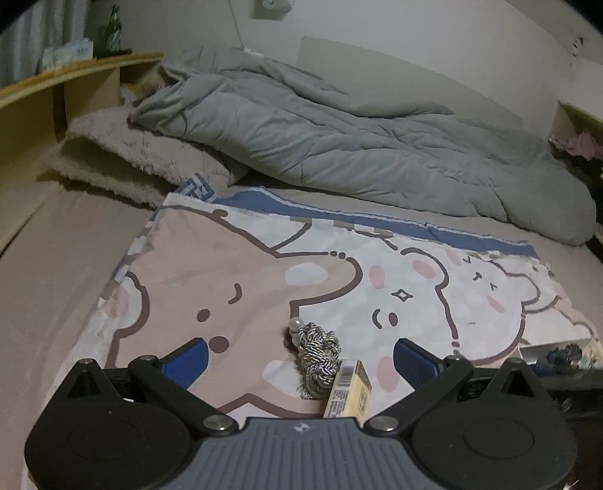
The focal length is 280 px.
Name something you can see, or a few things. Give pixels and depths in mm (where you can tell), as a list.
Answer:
- silver chain [319,354]
- rumpled grey duvet [339,143]: 636 mm
- bear-print cloth [234,271]: 405 mm
- bed [57,271]

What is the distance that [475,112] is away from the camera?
943 millimetres

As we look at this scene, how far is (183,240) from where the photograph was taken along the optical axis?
40.9 centimetres

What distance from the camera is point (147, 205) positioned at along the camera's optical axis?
509 mm

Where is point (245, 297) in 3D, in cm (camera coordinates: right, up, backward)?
(-7.4, -3.1, -37.8)

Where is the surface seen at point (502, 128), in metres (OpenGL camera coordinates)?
(0.851, 0.616, -0.831)

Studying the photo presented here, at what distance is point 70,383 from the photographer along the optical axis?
0.212 ft

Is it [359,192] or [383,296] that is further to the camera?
[359,192]

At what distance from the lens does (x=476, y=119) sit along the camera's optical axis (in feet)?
2.800

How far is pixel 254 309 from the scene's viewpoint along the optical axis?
0.365 m

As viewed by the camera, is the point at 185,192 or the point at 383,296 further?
the point at 185,192

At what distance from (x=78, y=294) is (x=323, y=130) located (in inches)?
25.07

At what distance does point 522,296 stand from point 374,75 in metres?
0.962

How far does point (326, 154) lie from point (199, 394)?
57.0 cm

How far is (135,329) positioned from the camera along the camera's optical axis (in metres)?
0.296

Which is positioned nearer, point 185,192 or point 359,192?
point 185,192

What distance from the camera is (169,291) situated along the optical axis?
0.351 meters

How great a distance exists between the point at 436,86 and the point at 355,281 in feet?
3.480
